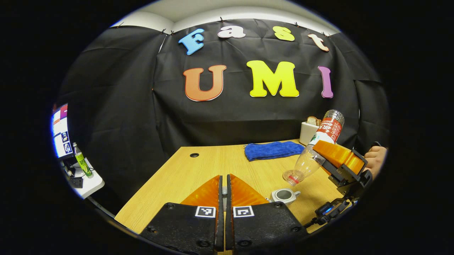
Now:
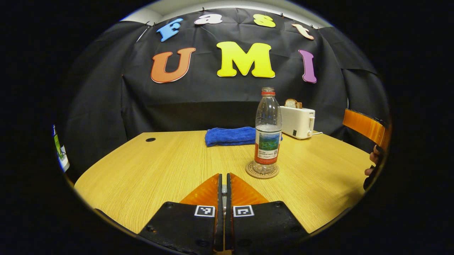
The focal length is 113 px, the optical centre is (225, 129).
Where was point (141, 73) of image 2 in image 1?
[174, 88]
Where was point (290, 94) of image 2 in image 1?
[311, 111]
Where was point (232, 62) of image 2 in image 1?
[263, 82]
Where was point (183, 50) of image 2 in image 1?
[214, 67]
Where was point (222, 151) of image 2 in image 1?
[262, 165]
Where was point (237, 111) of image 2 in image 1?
[268, 128]
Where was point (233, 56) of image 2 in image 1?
[262, 76]
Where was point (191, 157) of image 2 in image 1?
[241, 171]
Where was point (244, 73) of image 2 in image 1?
[273, 94]
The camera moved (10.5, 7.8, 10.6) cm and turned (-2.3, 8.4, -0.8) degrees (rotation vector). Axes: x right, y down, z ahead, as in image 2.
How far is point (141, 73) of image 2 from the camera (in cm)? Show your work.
Same point in image 1: (174, 88)
Lens distortion: too large to triangulate
Depth by eye: about 50.9 cm
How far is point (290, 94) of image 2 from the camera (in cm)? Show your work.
Same point in image 1: (311, 111)
Lens distortion: too large to triangulate
Depth by eye: about 58.1 cm
